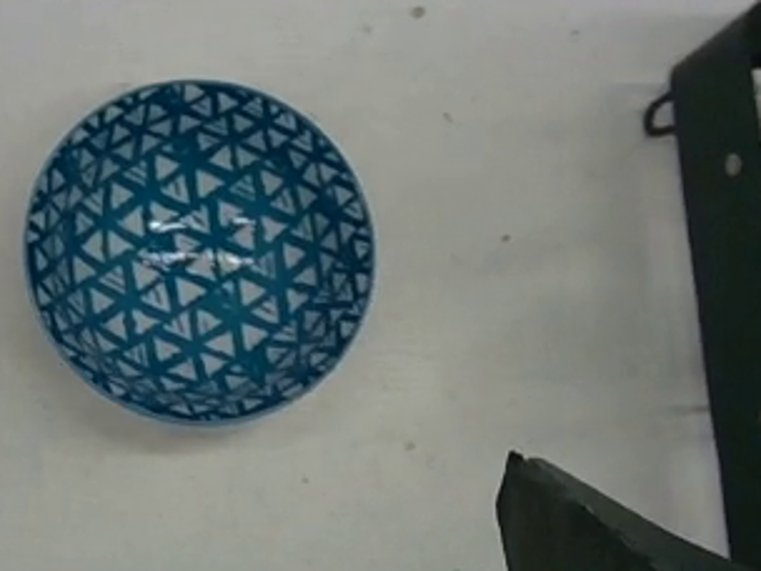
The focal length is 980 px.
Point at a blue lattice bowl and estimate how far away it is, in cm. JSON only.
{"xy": [201, 249], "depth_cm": 36.5}
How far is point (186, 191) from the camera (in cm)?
36.1
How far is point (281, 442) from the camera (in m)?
0.374
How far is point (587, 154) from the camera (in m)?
0.411
